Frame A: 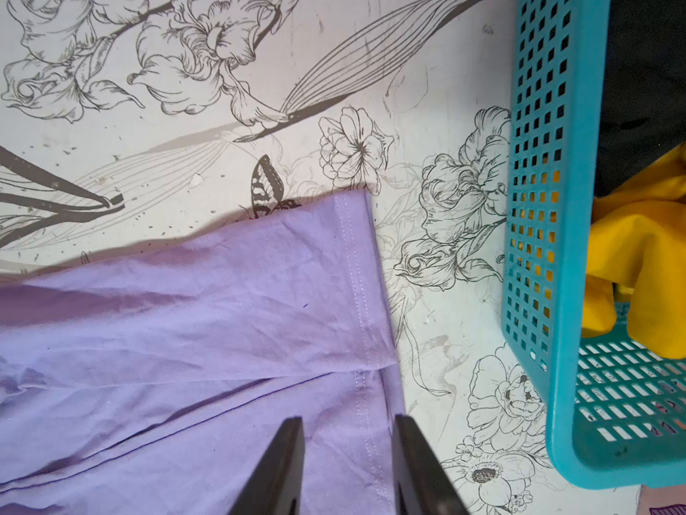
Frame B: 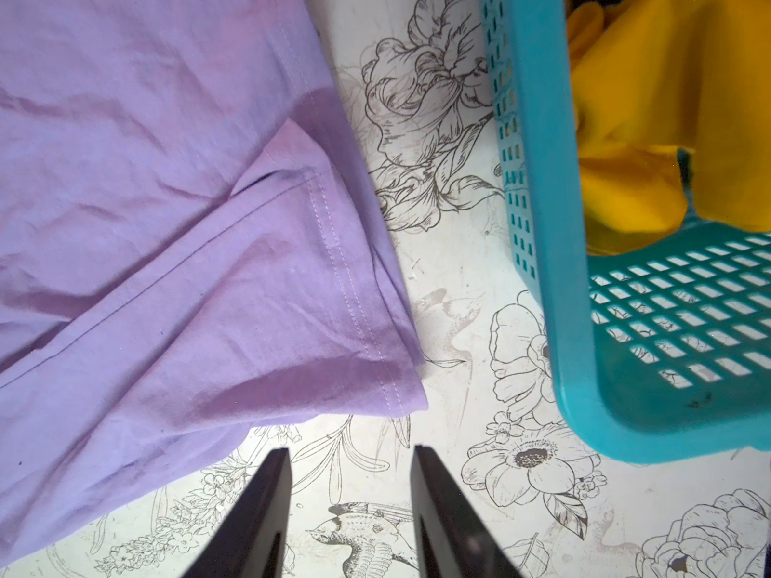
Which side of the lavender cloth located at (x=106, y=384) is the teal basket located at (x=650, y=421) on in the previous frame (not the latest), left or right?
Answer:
right
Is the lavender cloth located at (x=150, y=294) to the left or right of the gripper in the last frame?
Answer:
left
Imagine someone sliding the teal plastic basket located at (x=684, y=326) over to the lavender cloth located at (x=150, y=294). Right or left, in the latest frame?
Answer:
left
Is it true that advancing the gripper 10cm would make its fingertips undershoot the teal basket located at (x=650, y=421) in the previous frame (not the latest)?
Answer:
no
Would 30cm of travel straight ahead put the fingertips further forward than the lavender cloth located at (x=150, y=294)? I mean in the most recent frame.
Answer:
yes
